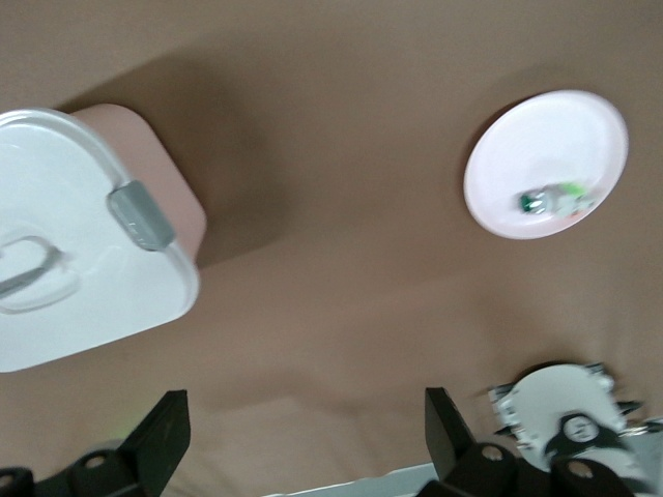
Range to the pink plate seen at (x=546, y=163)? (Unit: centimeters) Around 48.5 centimetres.
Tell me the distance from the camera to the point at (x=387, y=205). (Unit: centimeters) That's 52.5 centimetres.
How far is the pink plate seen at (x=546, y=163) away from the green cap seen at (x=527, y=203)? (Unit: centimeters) 5.2 centimetres
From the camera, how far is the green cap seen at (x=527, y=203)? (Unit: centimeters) Maybe 49.7 centimetres.
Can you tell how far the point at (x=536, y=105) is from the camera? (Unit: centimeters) Around 44.6 centimetres.
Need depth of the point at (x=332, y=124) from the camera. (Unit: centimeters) That's 47.0 centimetres.
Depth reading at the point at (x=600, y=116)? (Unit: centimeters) About 45.1 centimetres.
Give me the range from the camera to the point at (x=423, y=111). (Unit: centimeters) Close to 46.0 centimetres.
